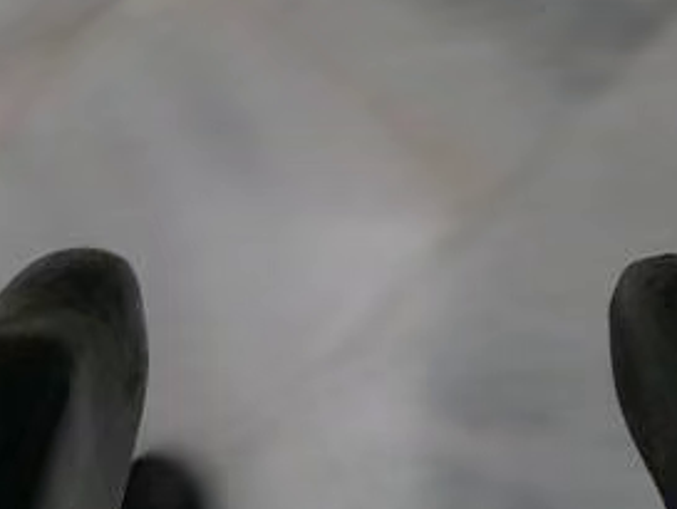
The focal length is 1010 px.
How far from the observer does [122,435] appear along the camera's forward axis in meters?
0.087

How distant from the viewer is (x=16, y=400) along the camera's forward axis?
64 mm

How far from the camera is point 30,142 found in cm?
74.1

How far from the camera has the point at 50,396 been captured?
2.54 inches

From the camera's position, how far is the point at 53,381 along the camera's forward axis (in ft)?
0.216
